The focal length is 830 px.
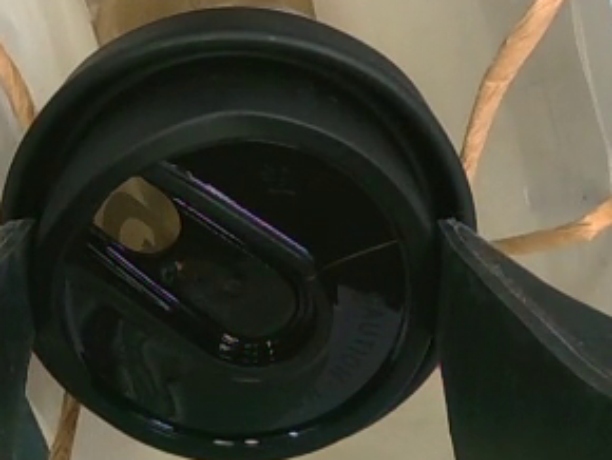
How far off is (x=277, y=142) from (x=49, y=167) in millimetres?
41

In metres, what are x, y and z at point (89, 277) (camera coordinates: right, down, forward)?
(-0.036, 0.008, 0.138)

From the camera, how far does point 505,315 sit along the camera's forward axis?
0.343 feet

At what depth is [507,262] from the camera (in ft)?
0.40

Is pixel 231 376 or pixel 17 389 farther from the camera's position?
pixel 231 376

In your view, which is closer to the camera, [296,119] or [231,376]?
[296,119]

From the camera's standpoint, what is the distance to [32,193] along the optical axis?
0.14m

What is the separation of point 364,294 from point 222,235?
0.086 feet

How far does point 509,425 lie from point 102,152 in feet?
0.23

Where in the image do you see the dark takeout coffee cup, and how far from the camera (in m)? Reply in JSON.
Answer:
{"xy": [235, 220], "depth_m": 0.137}

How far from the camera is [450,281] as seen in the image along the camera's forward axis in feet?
0.42

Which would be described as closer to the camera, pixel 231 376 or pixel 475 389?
pixel 475 389

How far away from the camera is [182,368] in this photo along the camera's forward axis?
0.15 meters

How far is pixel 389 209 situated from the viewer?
135 mm

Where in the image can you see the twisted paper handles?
[530, 20]

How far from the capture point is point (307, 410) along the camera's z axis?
0.15m

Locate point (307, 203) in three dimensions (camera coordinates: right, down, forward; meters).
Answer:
(0.000, -0.005, 0.139)

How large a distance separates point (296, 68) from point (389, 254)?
0.113 feet

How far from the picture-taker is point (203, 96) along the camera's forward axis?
0.13 metres
